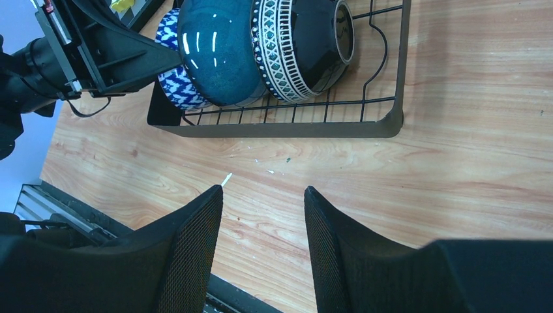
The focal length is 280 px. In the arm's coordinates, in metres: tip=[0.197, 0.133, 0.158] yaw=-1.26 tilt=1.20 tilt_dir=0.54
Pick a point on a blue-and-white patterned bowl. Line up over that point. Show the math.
Blue-and-white patterned bowl: at (183, 94)
Spot straight below the gripper: (346, 209)
Gap right in the image: about -0.133 m
Gap up in the image: about 0.116 m
Image right, in the arm's axes = (cos(yaw), sin(yaw)) = (cos(-1.26), sin(-1.26)) = (0.306, -0.952)
Image up, in the arm's axes = (-sin(yaw), cos(yaw)) = (0.952, 0.306)
Move = gap right * image right + gap up * image up = -0.133 * (0.306, -0.952) + 0.116 * (0.952, 0.306) = (0.070, 0.162) m
Goal = tip + move = (0.197, 0.133) + (0.070, 0.162) = (0.267, 0.295) m
Length of the move = sqrt(0.070^2 + 0.162^2) = 0.176 m
Lined up already (within 0.02 m)? 0.176 >= 0.02, so no
